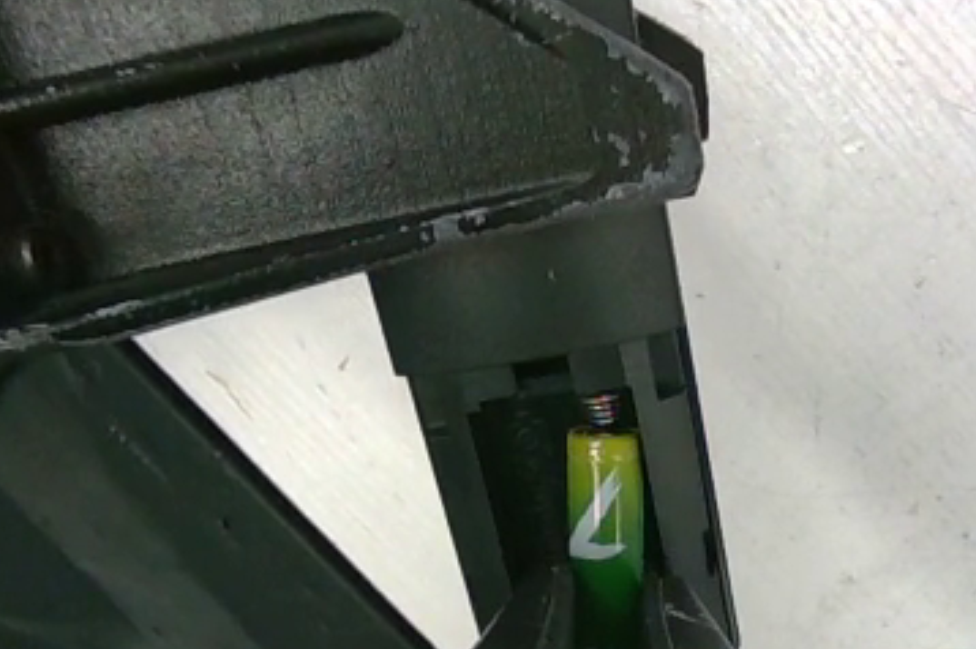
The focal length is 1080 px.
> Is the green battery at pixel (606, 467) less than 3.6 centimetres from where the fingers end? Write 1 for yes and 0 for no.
1
